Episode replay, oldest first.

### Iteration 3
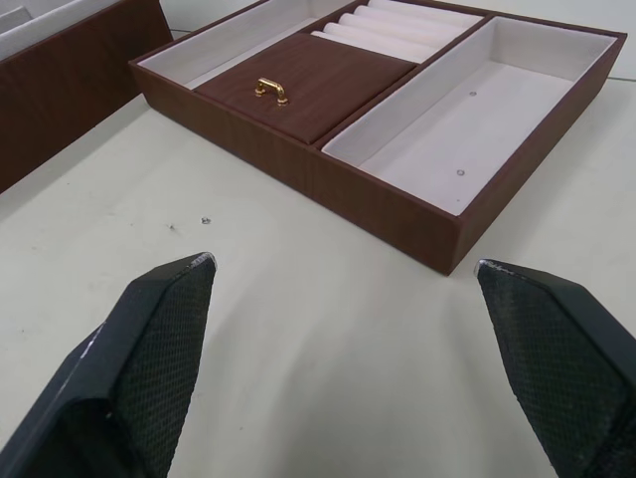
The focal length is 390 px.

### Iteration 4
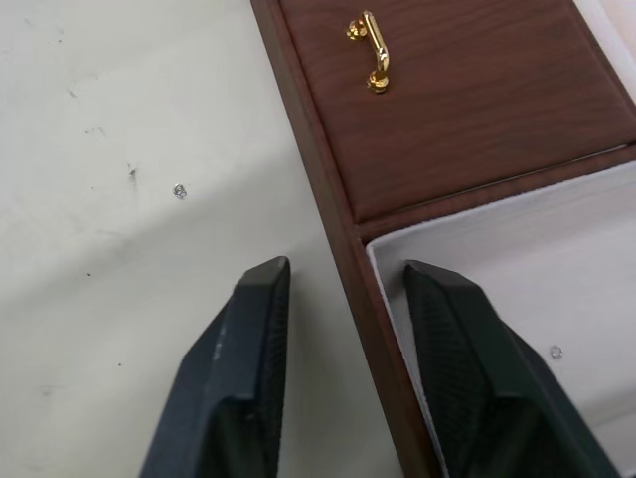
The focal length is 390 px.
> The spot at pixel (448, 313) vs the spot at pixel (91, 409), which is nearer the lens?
The spot at pixel (448, 313)
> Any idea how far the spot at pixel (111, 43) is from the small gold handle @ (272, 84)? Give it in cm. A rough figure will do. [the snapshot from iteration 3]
12 centimetres
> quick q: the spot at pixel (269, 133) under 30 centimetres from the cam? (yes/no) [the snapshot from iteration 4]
Yes
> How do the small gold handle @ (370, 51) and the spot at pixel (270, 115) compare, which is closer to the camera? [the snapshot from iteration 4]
The small gold handle @ (370, 51)
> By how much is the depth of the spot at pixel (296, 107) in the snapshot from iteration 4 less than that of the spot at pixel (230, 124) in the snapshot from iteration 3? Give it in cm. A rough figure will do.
8 centimetres
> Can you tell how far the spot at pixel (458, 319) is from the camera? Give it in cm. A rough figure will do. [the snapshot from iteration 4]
7 centimetres
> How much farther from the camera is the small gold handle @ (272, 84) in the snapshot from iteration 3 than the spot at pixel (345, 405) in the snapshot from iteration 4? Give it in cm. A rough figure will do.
8 centimetres
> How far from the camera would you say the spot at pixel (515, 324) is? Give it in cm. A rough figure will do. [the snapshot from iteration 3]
8 centimetres
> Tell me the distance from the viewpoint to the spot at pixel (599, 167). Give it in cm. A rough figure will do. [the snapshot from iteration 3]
16 centimetres
